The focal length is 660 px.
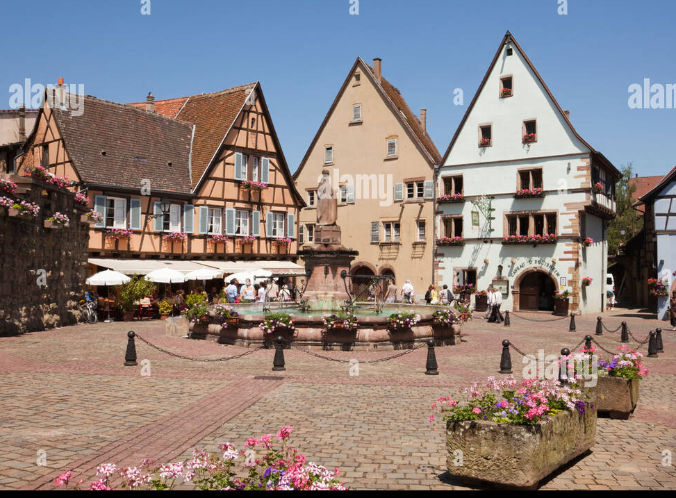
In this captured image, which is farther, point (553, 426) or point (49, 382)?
point (49, 382)

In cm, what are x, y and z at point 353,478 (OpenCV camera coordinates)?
(16, 232, 676)

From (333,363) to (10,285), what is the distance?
11184 millimetres

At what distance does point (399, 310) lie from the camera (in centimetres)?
2164

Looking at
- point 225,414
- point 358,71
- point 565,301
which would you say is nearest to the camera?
point 225,414

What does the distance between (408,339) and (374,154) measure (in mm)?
26088

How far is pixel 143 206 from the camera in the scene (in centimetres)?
3323

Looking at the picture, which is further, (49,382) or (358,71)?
(358,71)

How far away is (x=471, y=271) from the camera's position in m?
37.8

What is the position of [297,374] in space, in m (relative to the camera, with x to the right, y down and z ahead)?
(-0.84, 2.62, 13.89)

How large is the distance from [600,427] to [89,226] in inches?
983

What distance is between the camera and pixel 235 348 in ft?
59.8

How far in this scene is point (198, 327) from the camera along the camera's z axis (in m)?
20.4

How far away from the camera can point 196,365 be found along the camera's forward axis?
49.1 ft

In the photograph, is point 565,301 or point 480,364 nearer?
point 480,364

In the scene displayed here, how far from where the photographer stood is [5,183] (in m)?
19.2

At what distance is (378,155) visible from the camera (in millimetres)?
42496

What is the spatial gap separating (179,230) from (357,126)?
14.9m

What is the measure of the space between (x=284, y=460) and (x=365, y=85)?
4019 centimetres

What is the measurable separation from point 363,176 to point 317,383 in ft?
103

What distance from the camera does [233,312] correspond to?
1871cm

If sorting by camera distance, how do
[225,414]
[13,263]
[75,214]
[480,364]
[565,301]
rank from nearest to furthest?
[225,414], [480,364], [13,263], [75,214], [565,301]

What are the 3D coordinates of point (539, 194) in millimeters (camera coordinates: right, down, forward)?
(10890, -2930, 35163)
